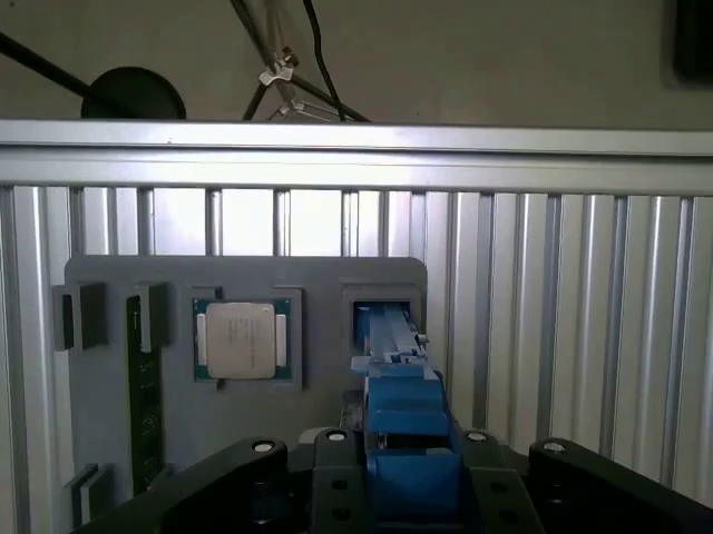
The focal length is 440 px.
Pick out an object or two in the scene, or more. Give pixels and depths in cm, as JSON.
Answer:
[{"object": "memory stick", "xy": [143, 389], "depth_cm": 23.9}, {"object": "square processor chip", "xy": [247, 339], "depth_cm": 23.9}, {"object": "blue carrier", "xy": [401, 427], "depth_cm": 10.8}]

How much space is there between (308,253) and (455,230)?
8.8 cm

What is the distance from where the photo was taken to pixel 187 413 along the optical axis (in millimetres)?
250

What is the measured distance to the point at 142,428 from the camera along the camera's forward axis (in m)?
0.237

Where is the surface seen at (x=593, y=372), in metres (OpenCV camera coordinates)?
(0.145, 0.060, 0.267)

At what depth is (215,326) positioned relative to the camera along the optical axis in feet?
0.779

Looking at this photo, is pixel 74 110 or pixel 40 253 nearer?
pixel 40 253

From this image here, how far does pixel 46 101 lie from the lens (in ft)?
3.345

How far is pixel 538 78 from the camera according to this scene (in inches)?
41.36

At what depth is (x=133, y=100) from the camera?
3.184 feet

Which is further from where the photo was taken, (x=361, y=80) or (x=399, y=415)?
(x=361, y=80)

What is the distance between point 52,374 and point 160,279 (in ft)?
0.290

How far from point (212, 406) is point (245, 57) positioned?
0.979m

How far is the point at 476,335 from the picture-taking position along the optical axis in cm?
26.5

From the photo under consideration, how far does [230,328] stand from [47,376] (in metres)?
0.117

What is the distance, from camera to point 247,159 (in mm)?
252

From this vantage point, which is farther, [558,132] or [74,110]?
[74,110]

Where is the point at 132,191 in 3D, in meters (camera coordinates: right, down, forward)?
(-0.128, -0.047, 0.252)
